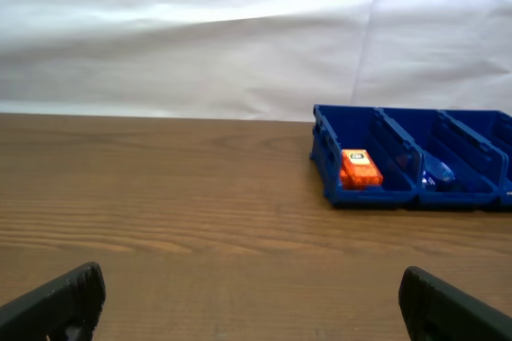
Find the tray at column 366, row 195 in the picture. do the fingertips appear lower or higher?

lower

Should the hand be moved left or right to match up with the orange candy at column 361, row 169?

right

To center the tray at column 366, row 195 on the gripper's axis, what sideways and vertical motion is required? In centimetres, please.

right by 12.7 cm, down by 11.3 cm

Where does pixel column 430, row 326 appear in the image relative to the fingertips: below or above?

below

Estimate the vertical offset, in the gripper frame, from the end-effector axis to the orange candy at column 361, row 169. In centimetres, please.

down by 9.5 cm

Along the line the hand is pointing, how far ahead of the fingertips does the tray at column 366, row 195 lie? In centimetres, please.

24.9 cm

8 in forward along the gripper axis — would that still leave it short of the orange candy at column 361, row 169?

yes

